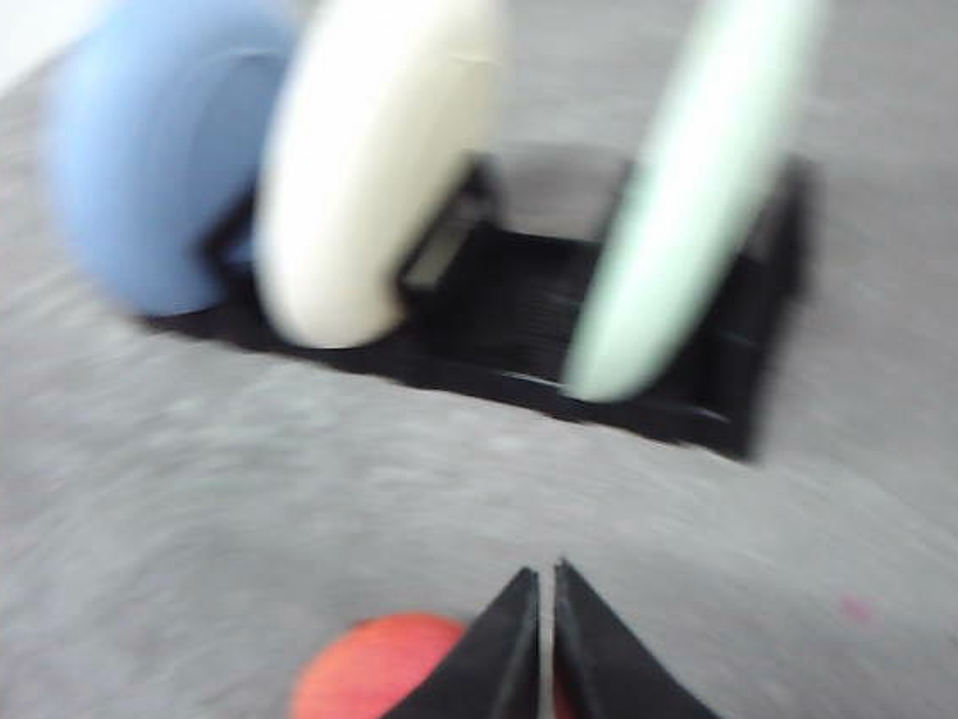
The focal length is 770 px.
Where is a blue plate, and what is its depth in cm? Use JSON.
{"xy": [163, 101], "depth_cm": 35.4}
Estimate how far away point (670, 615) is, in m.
0.311
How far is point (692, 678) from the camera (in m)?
0.293
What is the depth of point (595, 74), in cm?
59.7
